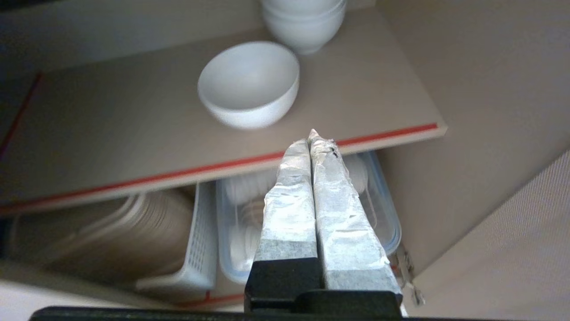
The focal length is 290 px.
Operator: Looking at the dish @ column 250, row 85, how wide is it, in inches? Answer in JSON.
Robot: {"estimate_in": 5}
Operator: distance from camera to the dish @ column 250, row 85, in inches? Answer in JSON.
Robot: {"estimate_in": 15}
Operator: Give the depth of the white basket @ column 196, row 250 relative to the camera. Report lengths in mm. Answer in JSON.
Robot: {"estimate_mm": 565}
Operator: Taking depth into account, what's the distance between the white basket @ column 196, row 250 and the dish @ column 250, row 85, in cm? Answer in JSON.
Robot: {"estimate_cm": 36}
